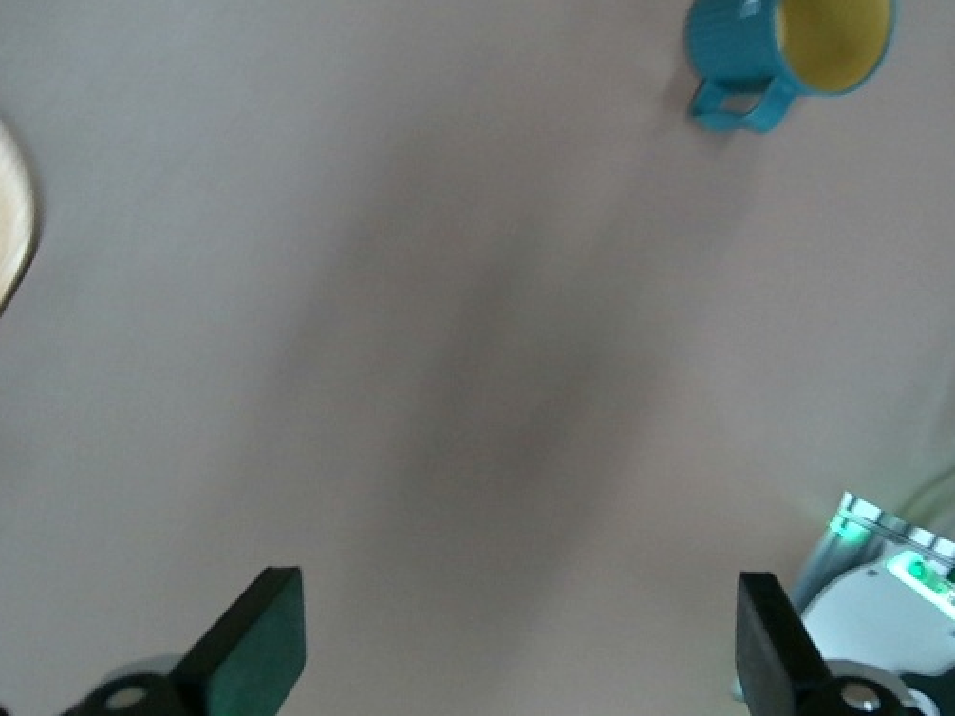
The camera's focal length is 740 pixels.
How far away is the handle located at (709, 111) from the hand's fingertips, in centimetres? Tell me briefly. Something like 34.8 cm.
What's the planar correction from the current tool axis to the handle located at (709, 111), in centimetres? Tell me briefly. It's 9.4 cm to the right and 15.4 cm up.
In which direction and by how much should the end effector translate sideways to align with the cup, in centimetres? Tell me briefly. 14.9 cm to the right, approximately.
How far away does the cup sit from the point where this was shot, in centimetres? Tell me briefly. Somewhere near 45.2 cm.
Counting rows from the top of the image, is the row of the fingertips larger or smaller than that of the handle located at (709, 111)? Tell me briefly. The row number is larger for the fingertips.
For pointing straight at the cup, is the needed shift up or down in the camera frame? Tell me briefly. Up, in the image.
